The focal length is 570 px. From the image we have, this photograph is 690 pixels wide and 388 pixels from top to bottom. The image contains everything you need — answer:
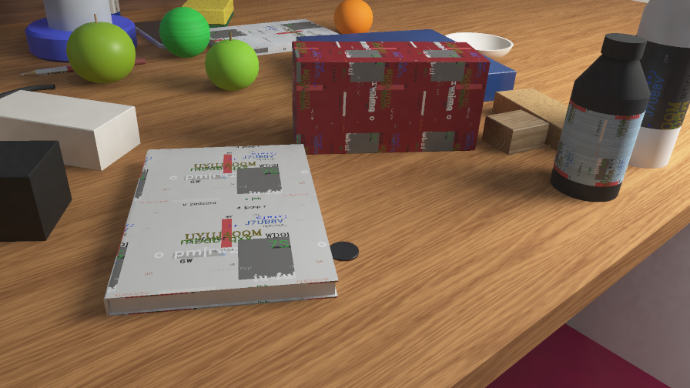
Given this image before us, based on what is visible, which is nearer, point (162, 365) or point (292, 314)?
point (162, 365)

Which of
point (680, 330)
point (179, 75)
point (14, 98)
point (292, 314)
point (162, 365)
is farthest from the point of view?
point (680, 330)

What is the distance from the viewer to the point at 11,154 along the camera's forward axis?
0.395m

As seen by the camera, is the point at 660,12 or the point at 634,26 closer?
the point at 660,12

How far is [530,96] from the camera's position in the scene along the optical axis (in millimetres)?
630

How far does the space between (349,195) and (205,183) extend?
4.59 inches

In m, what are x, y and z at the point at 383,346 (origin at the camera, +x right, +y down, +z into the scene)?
(0.022, 0.086, 0.321)

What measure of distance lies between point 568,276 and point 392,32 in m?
0.520

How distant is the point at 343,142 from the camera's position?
1.740 feet

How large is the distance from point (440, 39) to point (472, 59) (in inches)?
11.42

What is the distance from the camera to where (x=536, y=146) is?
0.562 m

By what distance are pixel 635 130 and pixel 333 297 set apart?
11.06 inches

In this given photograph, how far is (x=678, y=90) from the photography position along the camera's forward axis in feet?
1.633

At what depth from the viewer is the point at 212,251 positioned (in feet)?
1.214

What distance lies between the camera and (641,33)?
50.1 centimetres

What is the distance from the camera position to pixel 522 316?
1.141 ft

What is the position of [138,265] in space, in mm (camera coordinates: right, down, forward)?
(-129, 45, 354)

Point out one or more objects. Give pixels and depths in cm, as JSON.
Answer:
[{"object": "bottle", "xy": [602, 122], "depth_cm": 44.3}, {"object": "sponge", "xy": [213, 11], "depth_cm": 91.4}, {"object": "ball", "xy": [185, 32], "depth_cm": 73.9}, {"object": "book", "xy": [222, 232], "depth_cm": 38.9}]
